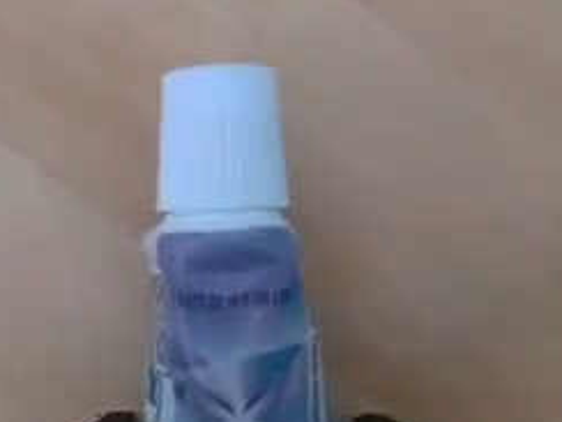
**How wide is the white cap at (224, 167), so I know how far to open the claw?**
1.5 centimeters

